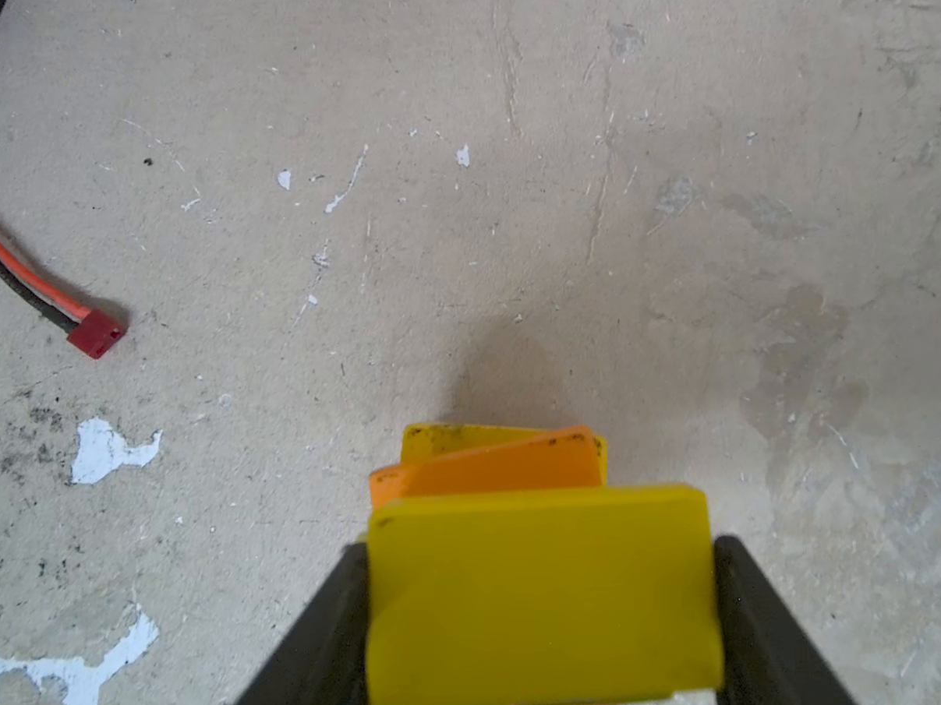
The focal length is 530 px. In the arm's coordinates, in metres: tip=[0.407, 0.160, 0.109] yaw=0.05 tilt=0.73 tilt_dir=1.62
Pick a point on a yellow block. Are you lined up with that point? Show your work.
Yellow block: at (542, 599)
Spot straight below the gripper: (527, 578)
Error right in the image ≈ 0.002 m
Error up in the image ≈ -0.001 m
Image right, in the arm's axes = (cos(yaw), sin(yaw)) = (cos(0.05), sin(0.05)) = (0.999, 0.050)
Image up, in the arm's axes = (-sin(yaw), cos(yaw)) = (-0.050, 0.999)
Move = error right * image right + error up * image up = 0.002 * (0.999, 0.050) + (-0.001) * (-0.050, 0.999) = (0.002, -0.001) m
Target = tip + move = (0.407, 0.160) + (0.002, -0.001) = (0.409, 0.159) m
Length of the move = sqrt(0.002^2 + (-0.001)^2) = 0.002 m
Lined up (within 0.02 m)? 0.002 < 0.02, so yes
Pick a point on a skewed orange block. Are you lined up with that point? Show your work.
Skewed orange block: at (557, 460)
Spot straight below the gripper: (527, 578)
Error right in the image ≈ 0.008 m
Error up in the image ≈ 0.018 m
Image right, in the arm's axes = (cos(yaw), sin(yaw)) = (cos(0.05), sin(0.05)) = (0.999, 0.050)
Image up, in the arm's axes = (-sin(yaw), cos(yaw)) = (-0.050, 0.999)
Move = error right * image right + error up * image up = 0.008 * (0.999, 0.050) + 0.018 * (-0.050, 0.999) = (0.007, 0.018) m
Target = tip + move = (0.407, 0.160) + (0.007, 0.018) = (0.414, 0.178) m
Length of the move = sqrt(0.007^2 + 0.018^2) = 0.019 m
Lined up (within 0.02 m)? 0.019 < 0.02, so yes
